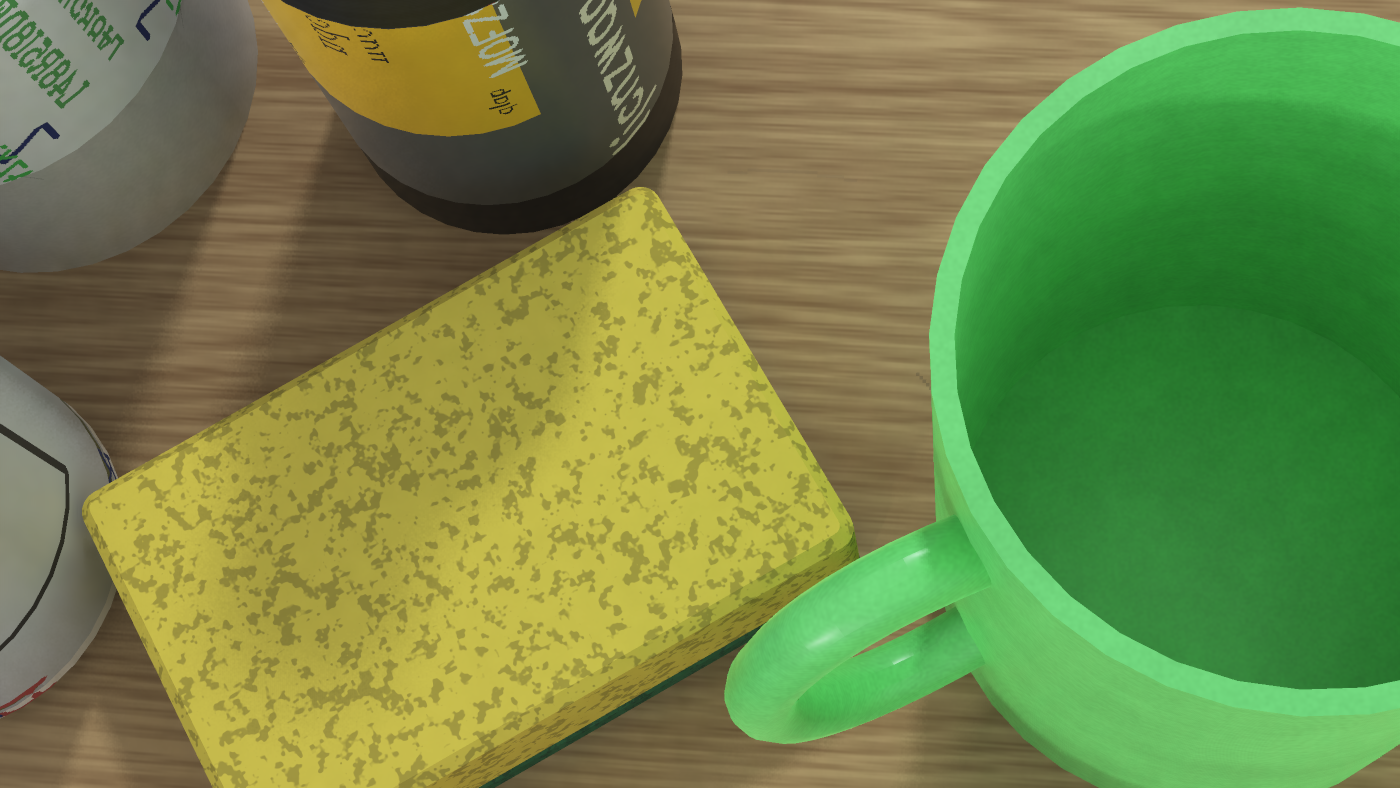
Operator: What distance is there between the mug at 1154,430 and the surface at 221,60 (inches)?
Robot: 6.7 inches.
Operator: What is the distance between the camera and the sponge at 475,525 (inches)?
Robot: 13.9 inches.
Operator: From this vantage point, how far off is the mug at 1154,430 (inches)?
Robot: 14.7 inches.
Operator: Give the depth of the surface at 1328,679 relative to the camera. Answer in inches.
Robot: 14.2 inches.
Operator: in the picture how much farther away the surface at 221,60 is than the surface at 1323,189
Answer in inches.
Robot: 2.9 inches.
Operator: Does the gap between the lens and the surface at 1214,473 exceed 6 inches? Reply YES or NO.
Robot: YES.
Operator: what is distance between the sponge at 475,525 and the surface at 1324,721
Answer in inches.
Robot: 5.6 inches.
